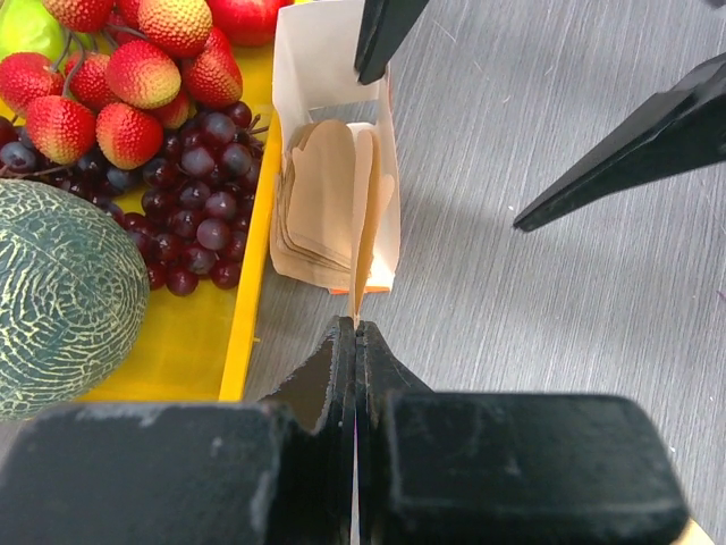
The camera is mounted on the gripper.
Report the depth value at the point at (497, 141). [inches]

about 14.3 in

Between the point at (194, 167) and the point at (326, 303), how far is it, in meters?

about 0.130 m

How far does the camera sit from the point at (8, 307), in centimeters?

about 18.3 cm

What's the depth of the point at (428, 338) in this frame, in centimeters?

about 32.9 cm

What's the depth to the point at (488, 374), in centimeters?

about 32.6 cm

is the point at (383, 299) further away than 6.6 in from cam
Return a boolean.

true

